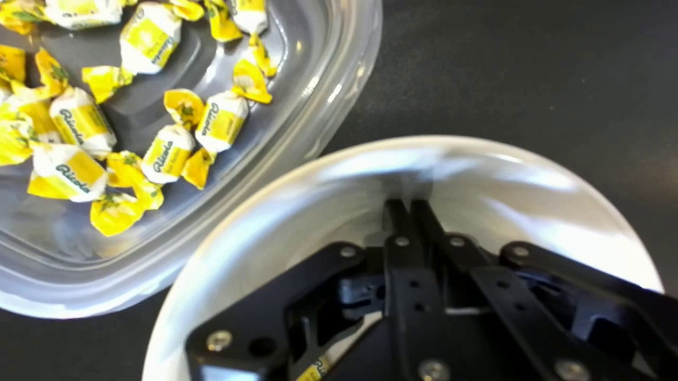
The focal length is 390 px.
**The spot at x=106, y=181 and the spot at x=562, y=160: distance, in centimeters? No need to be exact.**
About 21 cm.

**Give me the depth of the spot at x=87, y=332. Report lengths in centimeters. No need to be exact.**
Around 18 cm.

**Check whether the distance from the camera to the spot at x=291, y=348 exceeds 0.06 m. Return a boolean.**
true

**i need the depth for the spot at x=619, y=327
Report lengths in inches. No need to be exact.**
Approximately 4 in.

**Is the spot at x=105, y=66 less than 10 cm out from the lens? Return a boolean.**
false

